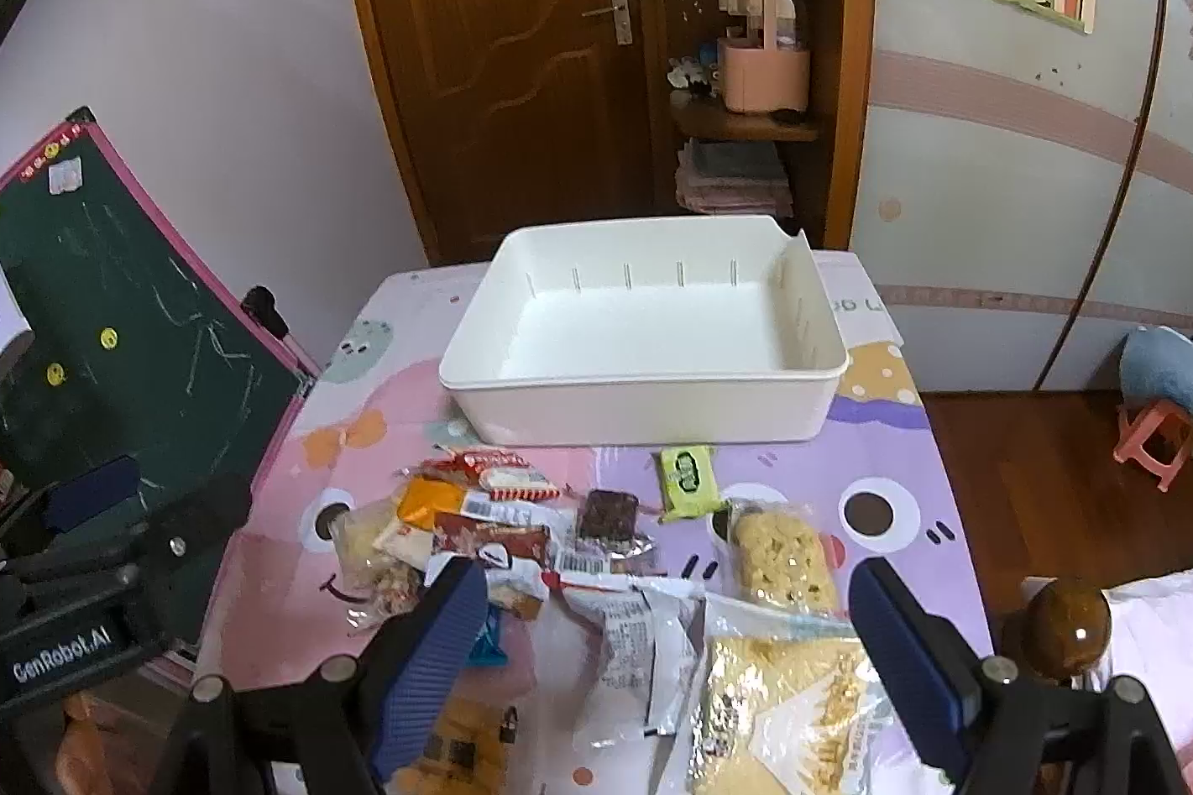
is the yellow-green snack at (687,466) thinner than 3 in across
yes

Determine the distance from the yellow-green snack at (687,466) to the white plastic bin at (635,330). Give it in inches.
7.6 in

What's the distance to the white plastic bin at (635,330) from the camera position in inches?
20.8 in

